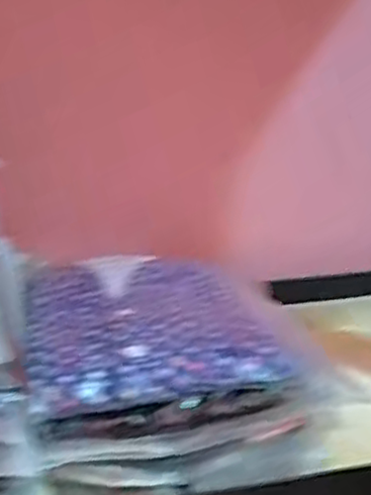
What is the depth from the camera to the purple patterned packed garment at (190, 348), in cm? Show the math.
Edge pixels: (28, 386), (310, 346)
True span parallel to the image plane ≈ 28.5 cm
Apparent span = √((310 - 28)² + (386 - 346)²) = 285 px
Focal length ≈ 720 px
Depth = focal length · true span / apparent span = 720 · 28.5 / 285 = 72.0 cm
